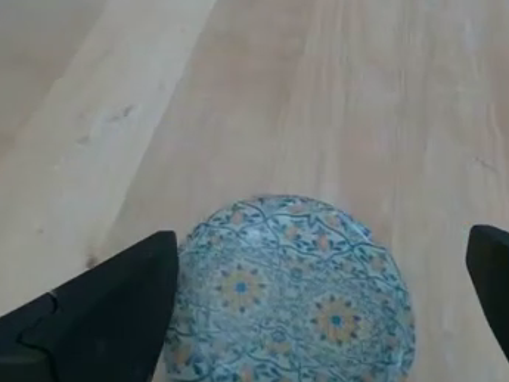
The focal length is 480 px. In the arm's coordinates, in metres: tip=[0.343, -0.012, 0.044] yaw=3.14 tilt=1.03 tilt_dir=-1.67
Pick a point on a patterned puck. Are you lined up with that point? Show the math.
Patterned puck: at (289, 308)
Going straight down, the gripper lands at: (310, 264)
Offset right in the image ≈ -0.005 m
Offset up in the image ≈ -0.011 m
Image right, in the arm's axes = (cos(yaw), sin(yaw)) = (cos(3.14), sin(3.14)) = (-1.000, 0.002)
Image up, in the arm's axes = (-sin(yaw), cos(yaw)) = (-0.002, -1.000)
Move = offset right × image right + offset up × image up = -0.005 × (-1.000, 0.002) + (-0.011) × (-0.002, -1.000) = (0.005, 0.011) m
Target = tip + move = (0.343, -0.012) + (0.005, 0.011) = (0.348, -0.001) m
Length of the move = √(0.005² + 0.011²) = 0.012 m
Lined up (within 0.02 m)? 0.012 < 0.02, so yes
